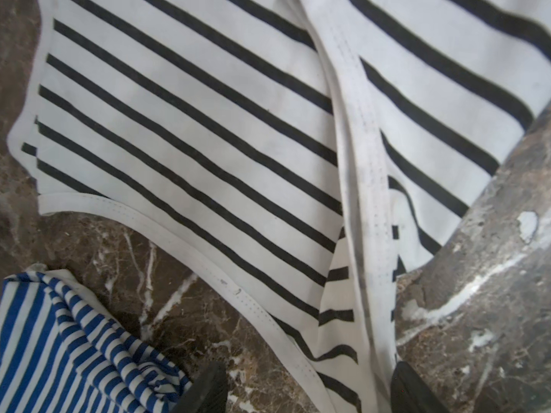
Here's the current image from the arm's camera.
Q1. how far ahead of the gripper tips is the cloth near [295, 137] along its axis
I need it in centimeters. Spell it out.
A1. Seven centimetres

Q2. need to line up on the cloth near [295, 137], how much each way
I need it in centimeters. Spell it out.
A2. One centimetre left, seven centimetres up

